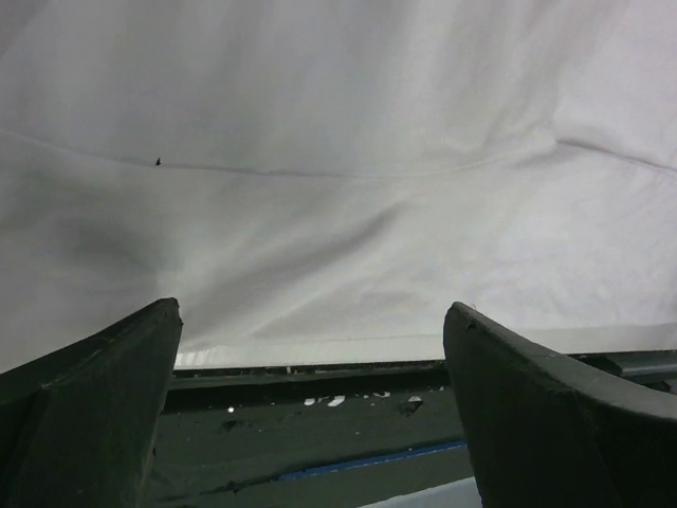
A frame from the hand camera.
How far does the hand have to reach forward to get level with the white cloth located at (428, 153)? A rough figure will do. about 6 centimeters
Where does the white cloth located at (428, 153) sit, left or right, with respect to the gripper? right
